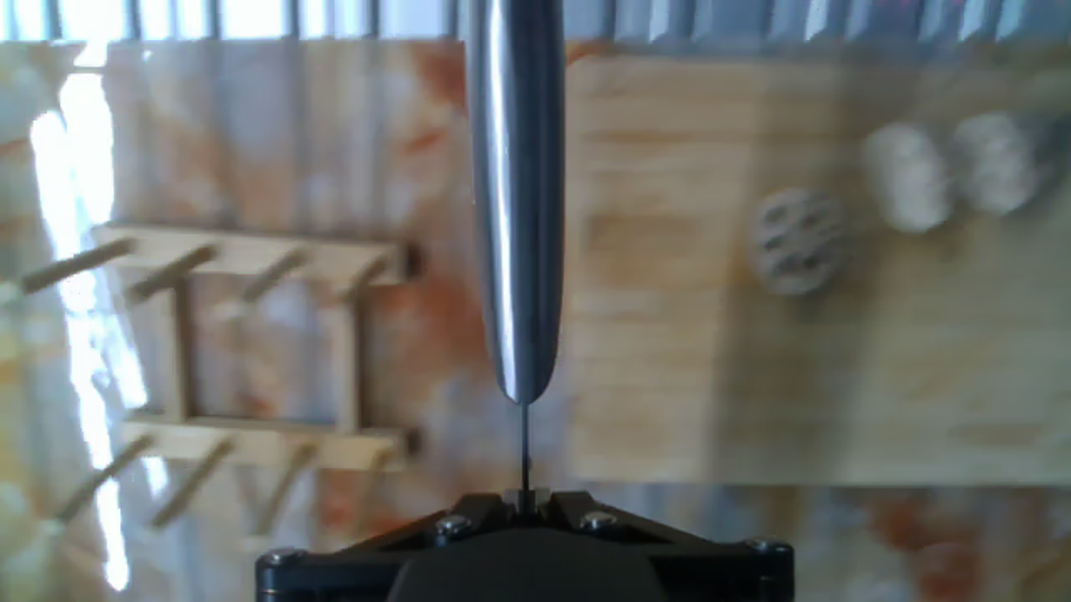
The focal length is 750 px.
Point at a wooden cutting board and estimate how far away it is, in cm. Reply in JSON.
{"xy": [887, 382], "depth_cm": 41.9}
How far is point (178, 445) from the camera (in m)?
0.429
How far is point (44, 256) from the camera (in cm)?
41.0
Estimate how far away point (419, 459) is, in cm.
44.6
